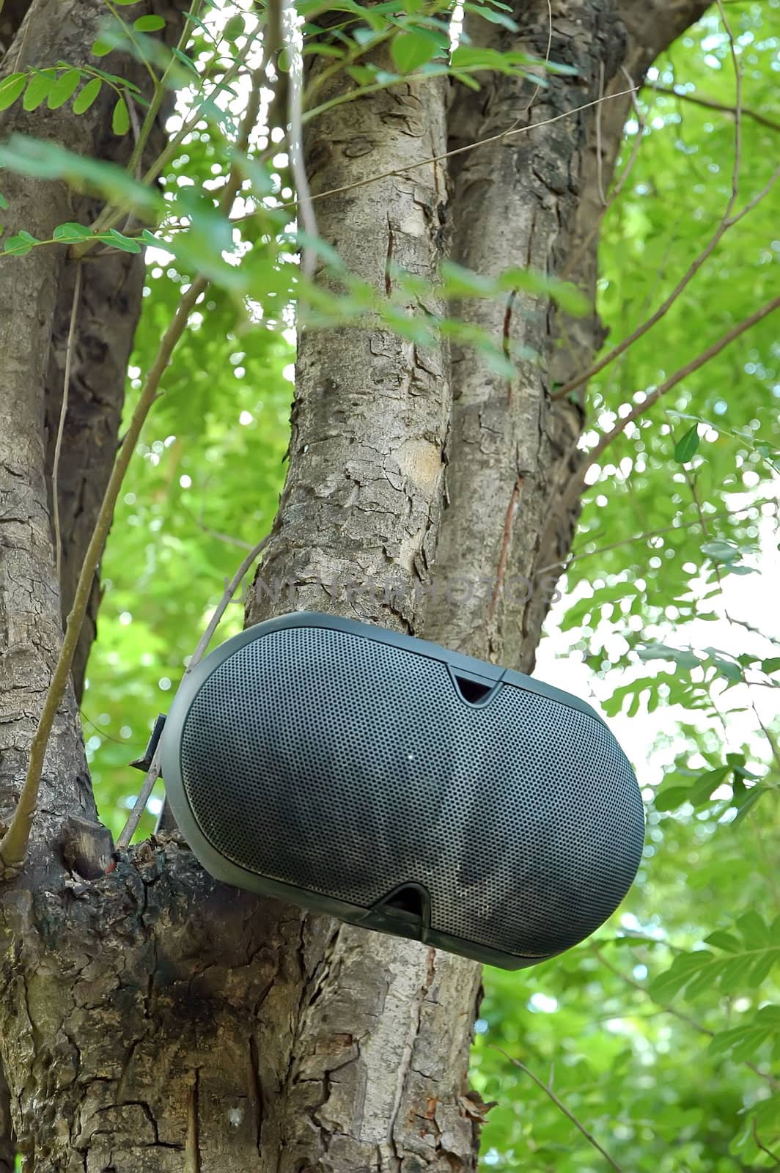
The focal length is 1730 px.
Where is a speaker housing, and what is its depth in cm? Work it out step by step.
Position in the image: (404, 787)
Edges: (171, 713), (636, 865)
Apparent size = sqrt((636 - 171)**2 + (865 - 713)**2) = 489 px
Real size ~ 28.0 cm
Depth = focal length * real size / apparent size = 1730 * 28.0 / 489 = 99.1 cm
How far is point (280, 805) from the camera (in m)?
0.971
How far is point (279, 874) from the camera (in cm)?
98.9
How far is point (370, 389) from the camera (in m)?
1.291
